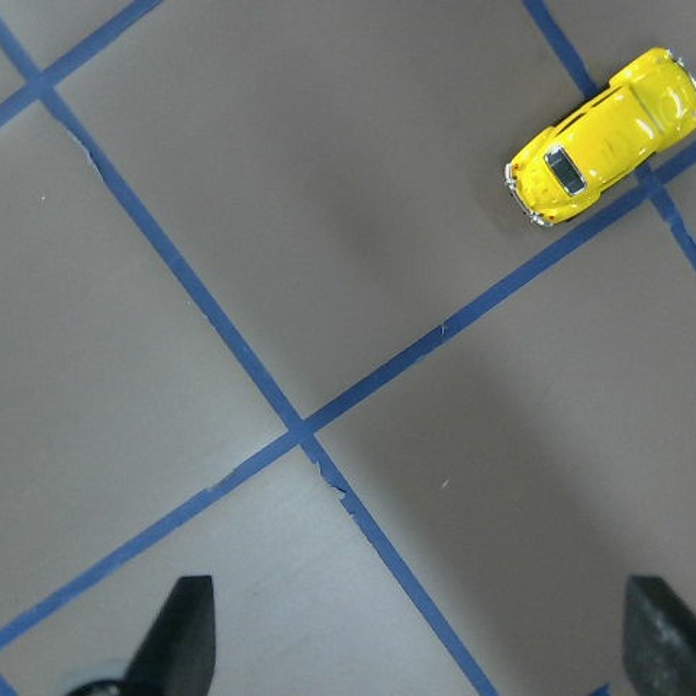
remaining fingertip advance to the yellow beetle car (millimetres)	223
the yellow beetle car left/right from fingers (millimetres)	145 right
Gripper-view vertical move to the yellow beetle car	up
